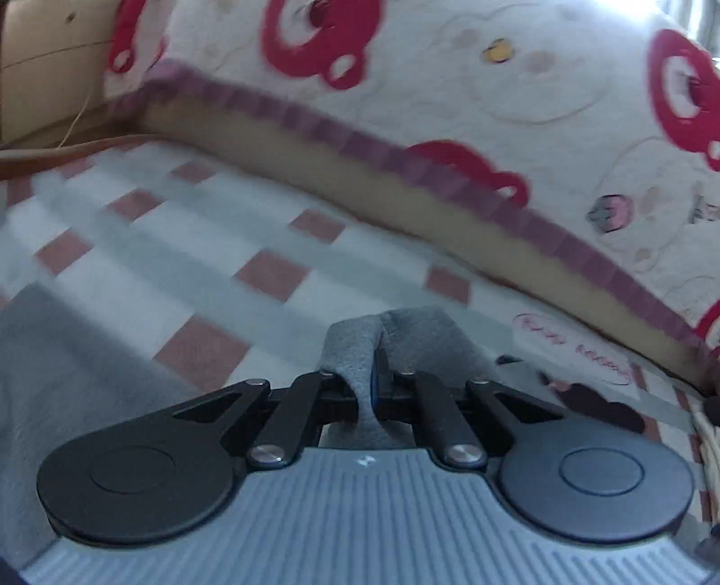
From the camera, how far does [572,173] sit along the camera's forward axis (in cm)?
38.5

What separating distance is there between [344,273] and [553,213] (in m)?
0.31

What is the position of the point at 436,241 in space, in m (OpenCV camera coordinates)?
(0.107, -0.071, 0.506)

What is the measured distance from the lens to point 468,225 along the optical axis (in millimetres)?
476

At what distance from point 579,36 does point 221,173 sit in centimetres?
57.4

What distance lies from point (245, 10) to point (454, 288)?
54.3 cm

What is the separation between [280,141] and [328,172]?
0.10 metres

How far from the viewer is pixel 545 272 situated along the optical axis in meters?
0.48

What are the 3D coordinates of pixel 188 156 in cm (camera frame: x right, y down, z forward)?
(-30.9, -22.9, 50.1)

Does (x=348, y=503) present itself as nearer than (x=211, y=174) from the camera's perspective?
Yes

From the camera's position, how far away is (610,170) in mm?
361

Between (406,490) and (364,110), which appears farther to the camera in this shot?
(364,110)

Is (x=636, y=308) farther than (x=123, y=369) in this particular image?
Yes

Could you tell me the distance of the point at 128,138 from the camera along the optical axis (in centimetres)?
50.1

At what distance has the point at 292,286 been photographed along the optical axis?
347 mm

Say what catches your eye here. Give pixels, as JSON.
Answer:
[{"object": "grey cloth", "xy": [356, 356]}]

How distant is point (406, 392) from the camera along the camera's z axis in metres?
0.10

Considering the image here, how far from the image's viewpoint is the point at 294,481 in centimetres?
5.6
